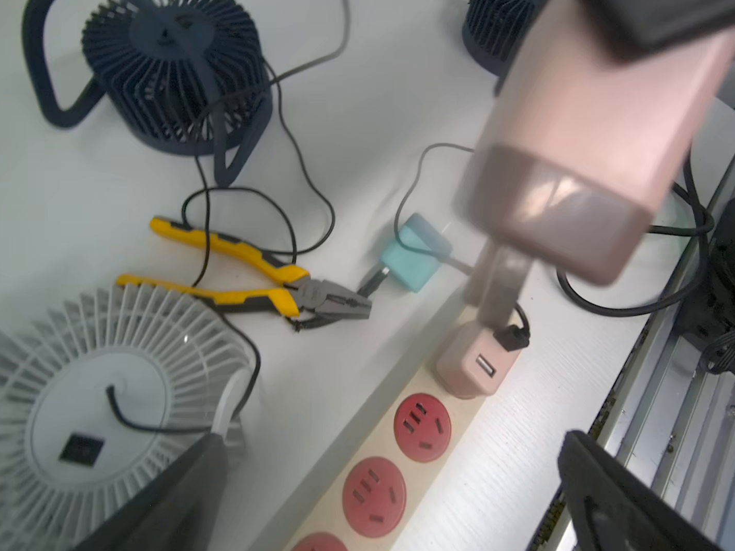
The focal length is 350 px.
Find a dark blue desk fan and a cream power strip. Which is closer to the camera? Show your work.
Dark blue desk fan: at (176, 64), depth ≈ 25.7 cm
Cream power strip: at (439, 413), depth ≈ 22.4 cm
Comparison: 22.4 < 25.7
Closer: cream power strip
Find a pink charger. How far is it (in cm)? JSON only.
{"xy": [474, 365], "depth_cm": 19.0}
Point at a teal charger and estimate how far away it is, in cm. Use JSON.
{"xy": [415, 255], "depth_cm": 26.4}
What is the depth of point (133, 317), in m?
0.185
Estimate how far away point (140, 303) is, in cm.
19.1
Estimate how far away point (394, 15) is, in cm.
43.0
